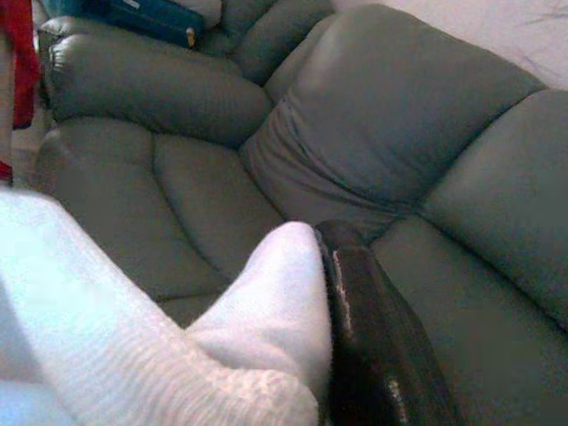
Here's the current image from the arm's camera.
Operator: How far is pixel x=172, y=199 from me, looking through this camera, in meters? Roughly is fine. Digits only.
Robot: 0.75
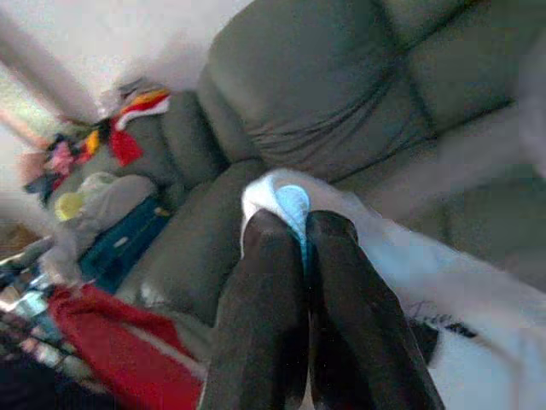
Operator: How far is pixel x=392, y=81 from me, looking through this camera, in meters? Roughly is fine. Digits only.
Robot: 0.88
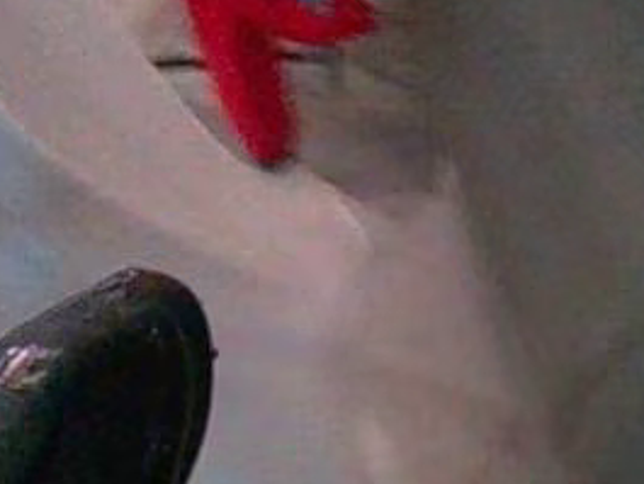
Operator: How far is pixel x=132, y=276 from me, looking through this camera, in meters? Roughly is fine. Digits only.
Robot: 0.10
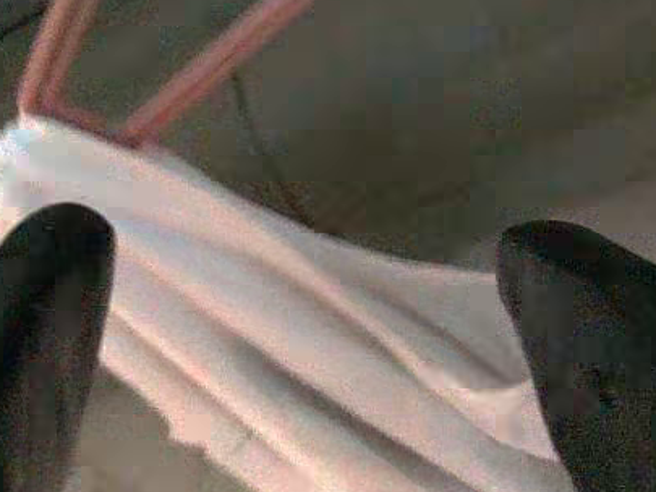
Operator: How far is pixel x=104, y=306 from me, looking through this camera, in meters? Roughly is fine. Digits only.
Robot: 0.09
